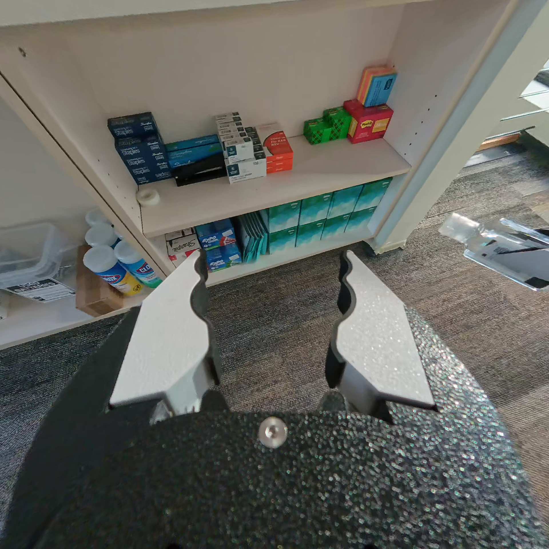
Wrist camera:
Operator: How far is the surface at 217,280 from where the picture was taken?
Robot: 90.2 cm.
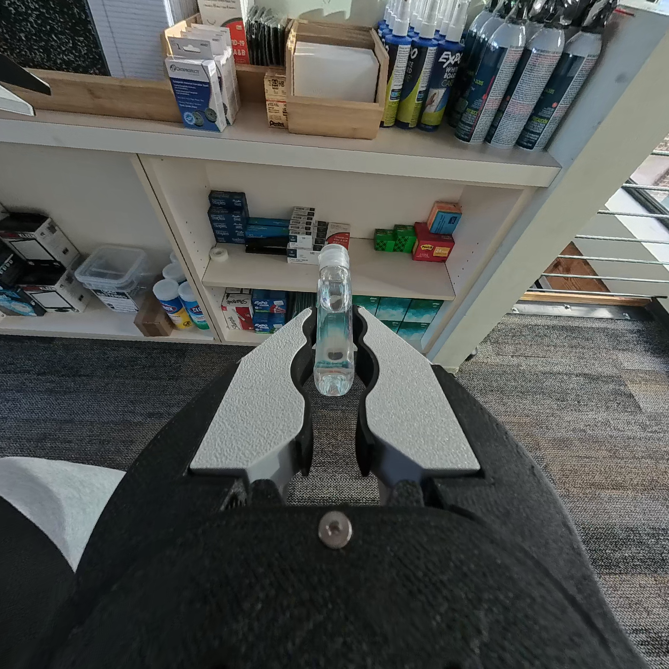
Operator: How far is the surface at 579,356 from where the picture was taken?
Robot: 138.0 cm.
